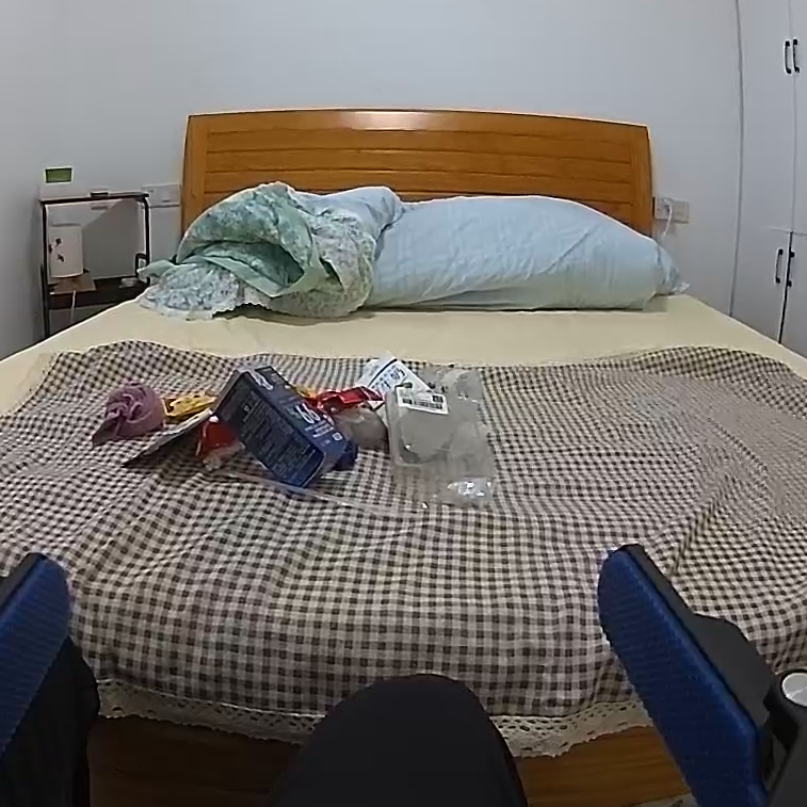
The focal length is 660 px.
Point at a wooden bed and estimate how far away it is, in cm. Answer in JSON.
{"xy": [426, 154], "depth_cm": 226.0}
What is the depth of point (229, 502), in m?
0.632
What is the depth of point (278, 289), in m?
1.544
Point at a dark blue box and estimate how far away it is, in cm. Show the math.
Location: (288, 425)
Opposite edges: (233, 379), (324, 470)
Size in the image = sqrt((324 - 233)**2 + (470 - 379)**2) = 129 px
True size ~ 13.1 cm
Depth = focal length * true size / size in the image = 660 * 13.1 / 129 = 67.0 cm
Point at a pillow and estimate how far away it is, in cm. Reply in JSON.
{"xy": [510, 255], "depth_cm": 167.3}
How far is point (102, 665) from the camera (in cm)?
47.6
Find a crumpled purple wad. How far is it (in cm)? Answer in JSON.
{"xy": [129, 408], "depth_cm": 81.7}
